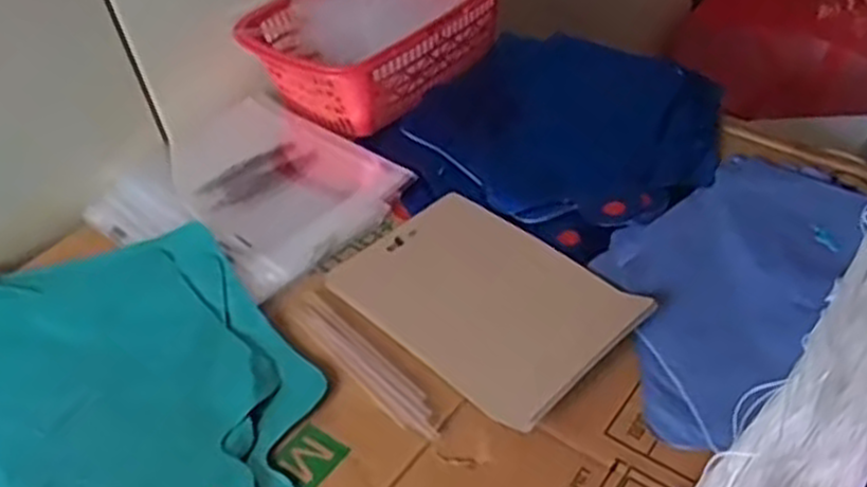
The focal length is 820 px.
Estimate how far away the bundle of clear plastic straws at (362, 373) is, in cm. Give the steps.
Edge pixels: (300, 305), (438, 433)
Actual size ≈ 11.0 cm
Size in pixels = √((438 − 300)² + (433 − 305)²) = 188 px
Depth = focal length × actual size ÷ size in pixels = 820 × 11.0 ÷ 188 = 48.0 cm
